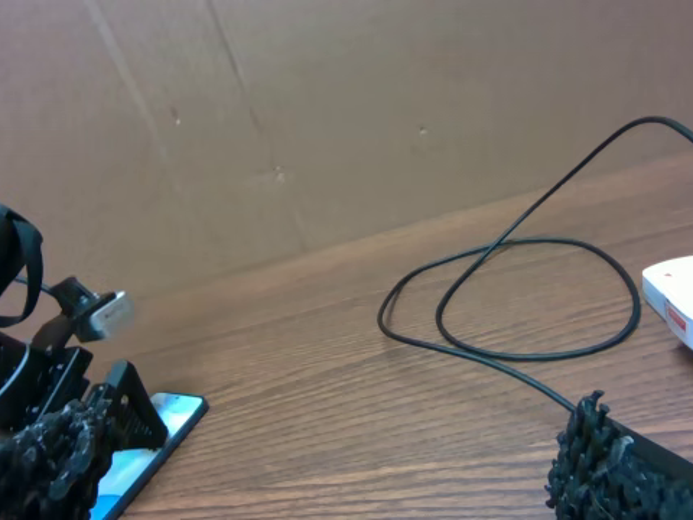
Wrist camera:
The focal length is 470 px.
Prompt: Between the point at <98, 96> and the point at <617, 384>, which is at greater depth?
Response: The point at <98, 96>.

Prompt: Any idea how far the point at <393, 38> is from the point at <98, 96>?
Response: 14.8 inches.

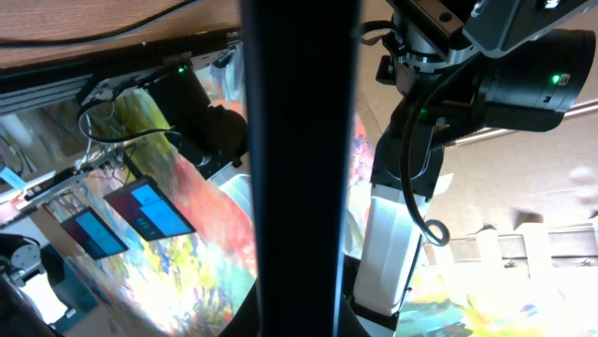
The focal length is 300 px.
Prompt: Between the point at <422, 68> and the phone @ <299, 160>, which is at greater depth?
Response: The point at <422, 68>.

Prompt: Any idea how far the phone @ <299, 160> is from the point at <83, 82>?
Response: 13.3 inches.

